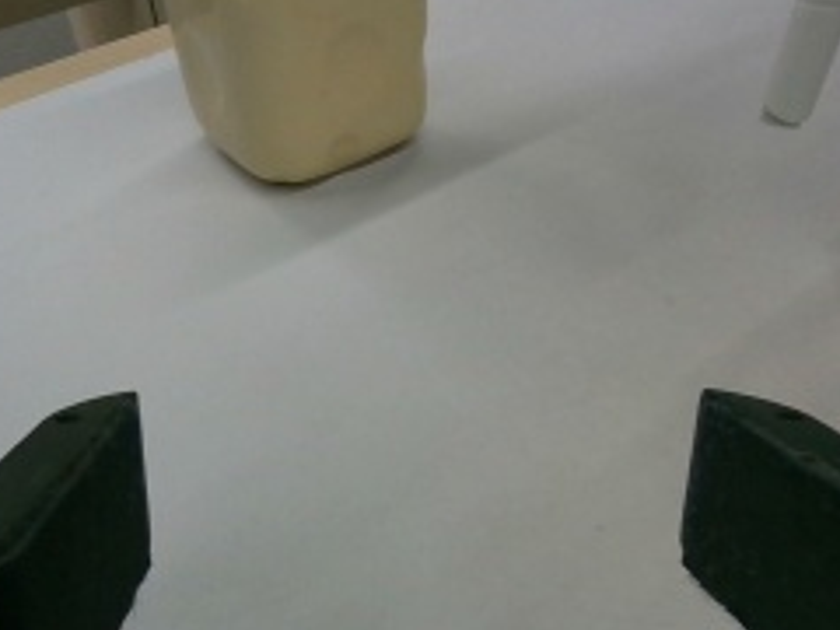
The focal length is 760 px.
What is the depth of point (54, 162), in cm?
34.3
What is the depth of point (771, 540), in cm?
8.4
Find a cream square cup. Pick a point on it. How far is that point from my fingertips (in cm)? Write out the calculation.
Where the fingertips would meet: at (418, 432), depth ≈ 11.4 cm
Cream square cup: at (313, 57), depth ≈ 26.7 cm
Forward = object depth − fingertip depth = 26.7 − 11.4 = 15.3 cm
Right of the fingertips ≈ -2.4 cm
Down from the fingertips ≈ -12.2 cm
Distance = √(forward² + right² + down²) = √(15.3² + (-2.4)² + (-12.2)²) = 19.7 cm
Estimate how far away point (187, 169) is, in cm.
32.8
